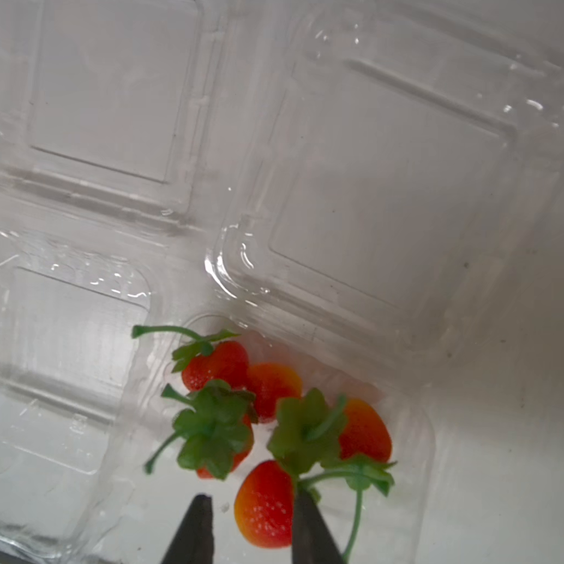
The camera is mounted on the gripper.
Starting from the current fingertip position, how should the arm move in the gripper frame to reach the container seen at (282, 164) in cm? Round it.
Answer: 2 centimetres right, 7 centimetres up, 9 centimetres forward
For the next grasp on the green stem seen at (177, 434), shift left or shift right?
Answer: Left
How close are the fingertips to the strawberry seen at (264, 505), distance-wise in cm? Round it.
Answer: 4 centimetres
Looking at this photo, what's the depth of the green stem seen at (177, 434) in cm? Round it.
Answer: 14 centimetres
